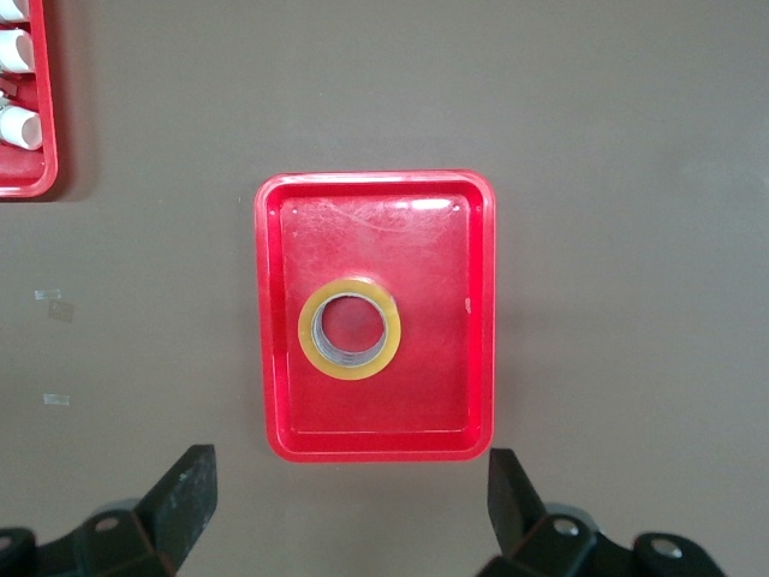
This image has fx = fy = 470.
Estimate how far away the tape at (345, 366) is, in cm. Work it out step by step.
True span ≈ 11.1 cm
Opposite edges: (298, 328), (400, 328)
Span in the image = 400 − 298 = 102 px
Distance = focal length × true span / span in the image = 470 × 11.1 / 102 = 51.1 cm
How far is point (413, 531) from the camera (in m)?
0.58
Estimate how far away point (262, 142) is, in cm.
53.2
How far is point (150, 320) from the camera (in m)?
0.56
